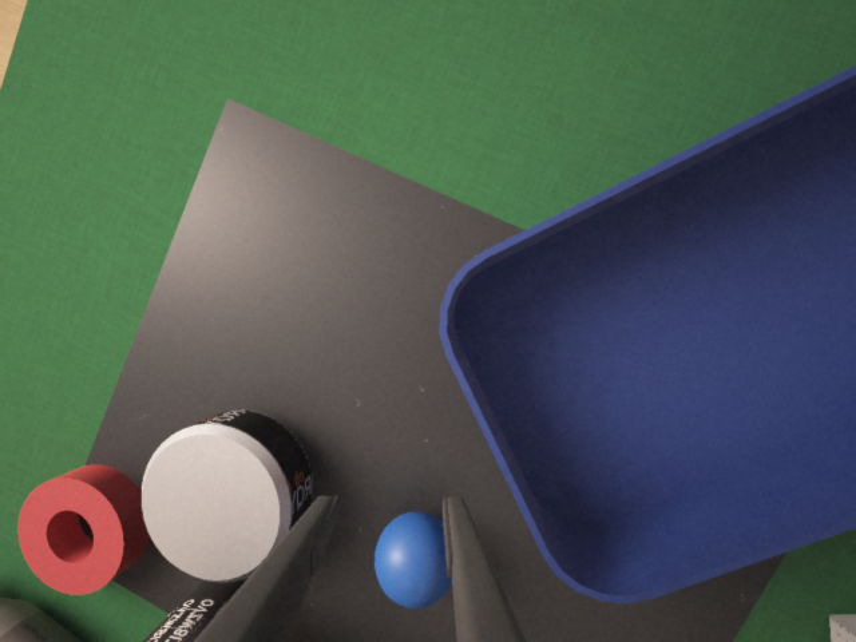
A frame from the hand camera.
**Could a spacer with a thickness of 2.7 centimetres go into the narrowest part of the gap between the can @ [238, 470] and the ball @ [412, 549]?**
Yes.

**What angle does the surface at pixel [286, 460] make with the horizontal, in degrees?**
90

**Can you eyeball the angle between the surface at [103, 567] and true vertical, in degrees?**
90

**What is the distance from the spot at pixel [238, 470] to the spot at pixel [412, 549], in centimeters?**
9.5

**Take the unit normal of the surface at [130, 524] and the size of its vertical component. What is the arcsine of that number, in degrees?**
0

